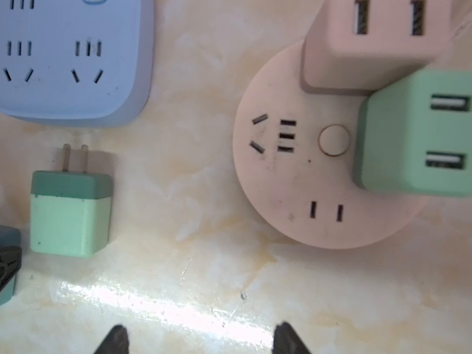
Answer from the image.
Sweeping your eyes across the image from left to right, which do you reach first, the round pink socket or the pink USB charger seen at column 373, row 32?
The round pink socket.
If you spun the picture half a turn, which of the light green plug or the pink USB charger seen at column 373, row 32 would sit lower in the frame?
The pink USB charger.
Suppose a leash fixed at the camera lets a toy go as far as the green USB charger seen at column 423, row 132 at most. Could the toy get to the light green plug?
No.
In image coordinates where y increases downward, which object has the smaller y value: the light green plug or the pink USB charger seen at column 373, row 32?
The pink USB charger.
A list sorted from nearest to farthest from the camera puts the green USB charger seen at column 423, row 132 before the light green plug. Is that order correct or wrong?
Correct.
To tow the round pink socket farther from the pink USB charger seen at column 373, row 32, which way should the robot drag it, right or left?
Left.
